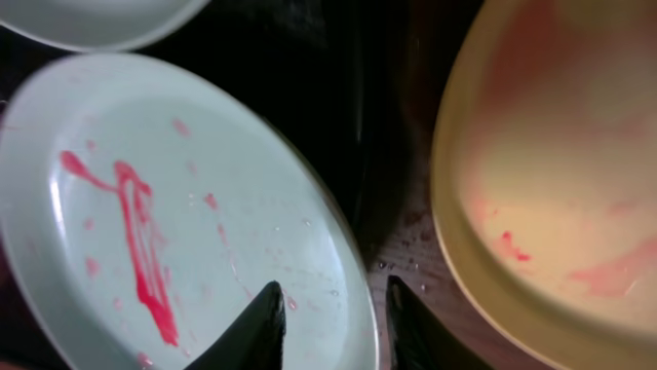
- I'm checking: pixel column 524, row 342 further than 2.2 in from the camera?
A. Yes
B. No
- A. Yes
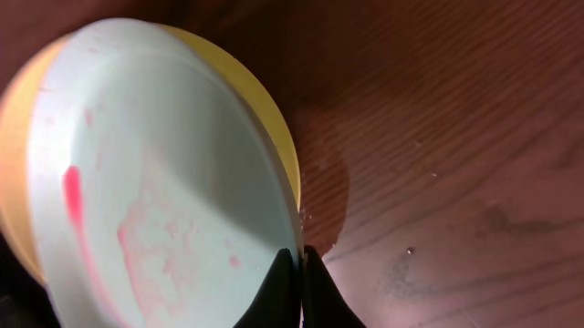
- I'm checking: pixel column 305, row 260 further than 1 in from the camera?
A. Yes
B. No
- A. Yes
